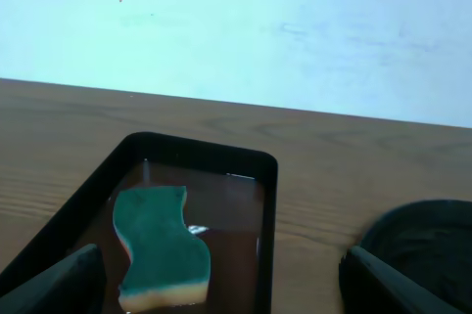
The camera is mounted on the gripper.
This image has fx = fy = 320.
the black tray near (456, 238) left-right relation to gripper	Right.
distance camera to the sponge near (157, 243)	26.7 cm.
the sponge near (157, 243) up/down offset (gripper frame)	Down 11.5 cm.
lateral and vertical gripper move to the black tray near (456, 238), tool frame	Right 25.4 cm, down 16.5 cm.
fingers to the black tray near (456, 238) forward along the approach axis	19.6 cm.
